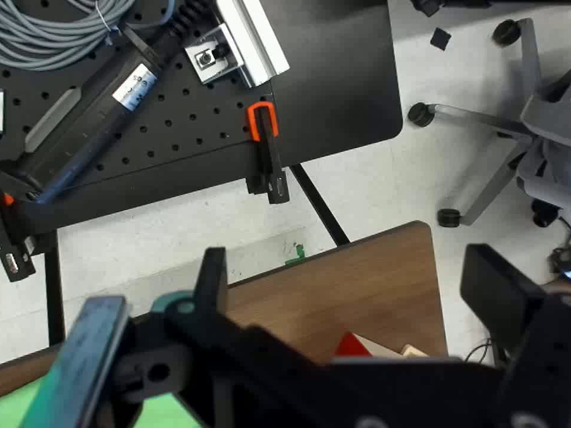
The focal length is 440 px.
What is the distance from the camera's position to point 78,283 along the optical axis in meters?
1.284

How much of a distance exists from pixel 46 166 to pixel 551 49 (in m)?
1.662

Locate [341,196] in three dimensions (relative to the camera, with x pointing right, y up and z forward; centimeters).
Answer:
(18.5, 5.8, 144.5)

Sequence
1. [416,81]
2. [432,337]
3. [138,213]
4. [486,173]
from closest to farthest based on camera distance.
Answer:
1. [432,337]
2. [138,213]
3. [416,81]
4. [486,173]

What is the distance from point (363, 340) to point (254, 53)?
42.1 cm

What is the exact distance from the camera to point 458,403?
8.7 cm

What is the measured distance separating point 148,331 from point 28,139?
0.392 meters

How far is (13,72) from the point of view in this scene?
0.423 meters

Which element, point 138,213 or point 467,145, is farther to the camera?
point 467,145

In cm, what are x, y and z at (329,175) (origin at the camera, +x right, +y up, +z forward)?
(14.1, 12.6, 141.7)

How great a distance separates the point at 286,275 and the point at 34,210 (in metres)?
0.314

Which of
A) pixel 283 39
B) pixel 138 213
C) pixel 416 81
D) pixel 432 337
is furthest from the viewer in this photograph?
pixel 416 81

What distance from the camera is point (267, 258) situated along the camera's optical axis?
4.711 feet

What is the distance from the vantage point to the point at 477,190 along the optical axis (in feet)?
5.206

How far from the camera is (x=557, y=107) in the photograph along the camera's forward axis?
1.035 meters

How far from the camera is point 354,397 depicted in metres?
0.077

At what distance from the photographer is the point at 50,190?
1.417ft

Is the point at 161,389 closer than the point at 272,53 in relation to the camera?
Yes

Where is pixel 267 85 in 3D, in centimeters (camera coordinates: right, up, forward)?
(-2.1, 14.5, 49.2)

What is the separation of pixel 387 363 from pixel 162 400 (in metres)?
0.561

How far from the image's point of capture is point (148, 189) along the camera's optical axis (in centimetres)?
49.3

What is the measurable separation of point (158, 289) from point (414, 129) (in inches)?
38.58

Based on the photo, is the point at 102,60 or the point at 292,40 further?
the point at 292,40
